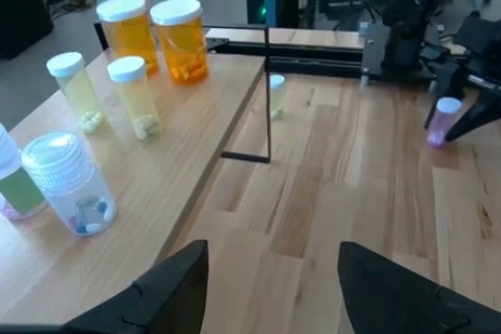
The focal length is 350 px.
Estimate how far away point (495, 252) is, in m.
0.353
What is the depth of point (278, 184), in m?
0.443
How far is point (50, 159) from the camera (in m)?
0.190
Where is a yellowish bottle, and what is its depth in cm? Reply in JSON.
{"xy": [124, 69], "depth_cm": 24.8}
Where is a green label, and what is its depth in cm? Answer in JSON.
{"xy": [16, 187], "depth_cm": 22.0}
